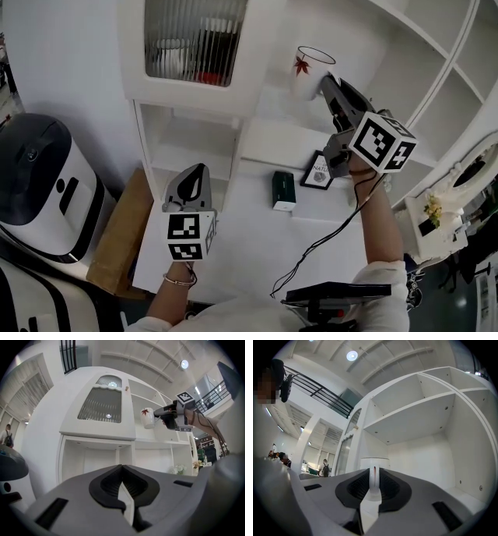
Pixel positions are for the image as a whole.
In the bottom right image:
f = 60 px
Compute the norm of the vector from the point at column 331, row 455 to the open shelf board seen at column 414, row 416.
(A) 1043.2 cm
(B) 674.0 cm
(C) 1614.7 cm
(B) 674.0 cm
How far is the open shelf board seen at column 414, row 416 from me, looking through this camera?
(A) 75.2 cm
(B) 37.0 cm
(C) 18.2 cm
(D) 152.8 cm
(C) 18.2 cm
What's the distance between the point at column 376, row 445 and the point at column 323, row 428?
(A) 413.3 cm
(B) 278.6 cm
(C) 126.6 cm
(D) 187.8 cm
(B) 278.6 cm
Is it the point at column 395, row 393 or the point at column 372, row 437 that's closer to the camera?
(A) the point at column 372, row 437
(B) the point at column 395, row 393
(A) the point at column 372, row 437
